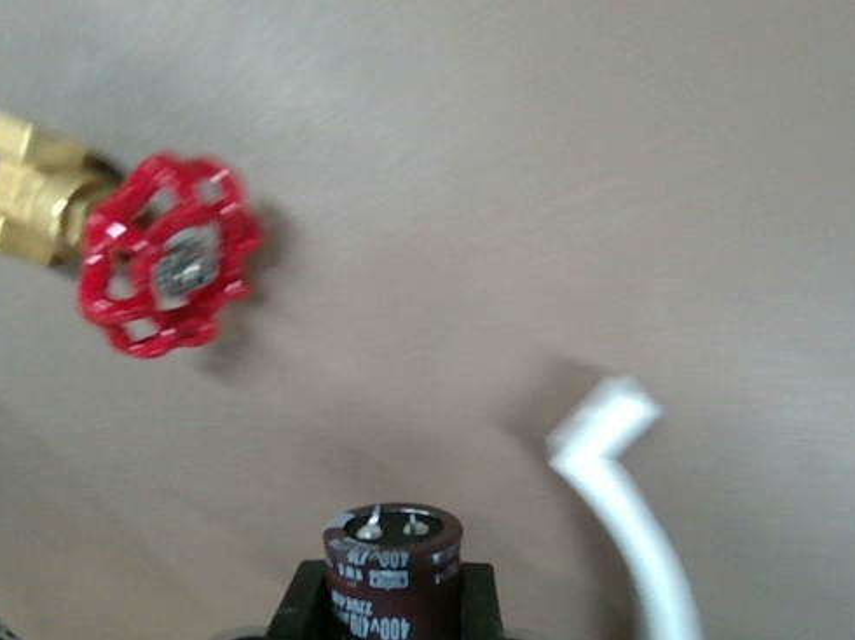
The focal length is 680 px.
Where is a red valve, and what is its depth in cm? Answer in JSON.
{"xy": [161, 274], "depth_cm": 15.3}
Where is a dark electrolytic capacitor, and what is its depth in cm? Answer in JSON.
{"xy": [393, 562], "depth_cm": 13.4}
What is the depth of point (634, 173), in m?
0.181
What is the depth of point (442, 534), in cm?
14.3
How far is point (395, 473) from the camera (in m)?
0.195
